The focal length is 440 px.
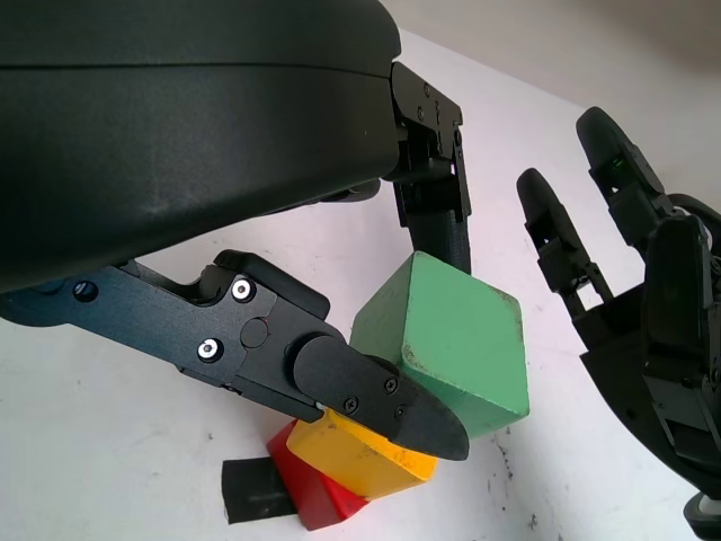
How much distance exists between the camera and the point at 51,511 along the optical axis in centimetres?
18.1

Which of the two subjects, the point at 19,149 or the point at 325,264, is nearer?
the point at 19,149

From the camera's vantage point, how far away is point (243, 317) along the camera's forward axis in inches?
3.30

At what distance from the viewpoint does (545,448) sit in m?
0.33

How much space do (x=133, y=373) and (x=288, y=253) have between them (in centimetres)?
12.4

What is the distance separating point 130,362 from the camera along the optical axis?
22.4 cm

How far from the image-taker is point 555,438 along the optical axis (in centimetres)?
33.5

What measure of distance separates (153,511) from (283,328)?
0.539 ft

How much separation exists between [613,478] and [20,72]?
16.56 inches

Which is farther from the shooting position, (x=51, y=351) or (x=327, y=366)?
(x=51, y=351)

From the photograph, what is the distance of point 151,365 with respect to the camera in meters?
0.23

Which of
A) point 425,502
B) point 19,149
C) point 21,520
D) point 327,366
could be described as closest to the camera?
point 19,149

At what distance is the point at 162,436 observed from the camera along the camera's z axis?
21.3 centimetres

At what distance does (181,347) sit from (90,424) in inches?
6.53

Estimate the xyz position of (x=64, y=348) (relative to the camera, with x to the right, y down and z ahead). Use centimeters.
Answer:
(-14.3, 4.0, 21.3)

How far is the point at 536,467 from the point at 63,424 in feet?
0.96

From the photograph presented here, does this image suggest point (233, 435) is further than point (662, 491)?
No

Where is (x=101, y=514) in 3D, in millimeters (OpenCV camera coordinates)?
(-110, 106, 188)

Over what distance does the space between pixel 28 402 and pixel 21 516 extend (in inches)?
1.80

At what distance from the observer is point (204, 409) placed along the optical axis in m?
0.23

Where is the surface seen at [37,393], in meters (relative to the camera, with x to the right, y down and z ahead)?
(-0.146, 0.058, 0.199)

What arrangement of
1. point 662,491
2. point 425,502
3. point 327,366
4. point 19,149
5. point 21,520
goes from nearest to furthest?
1. point 19,149
2. point 327,366
3. point 21,520
4. point 425,502
5. point 662,491

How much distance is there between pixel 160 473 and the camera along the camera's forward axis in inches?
8.07
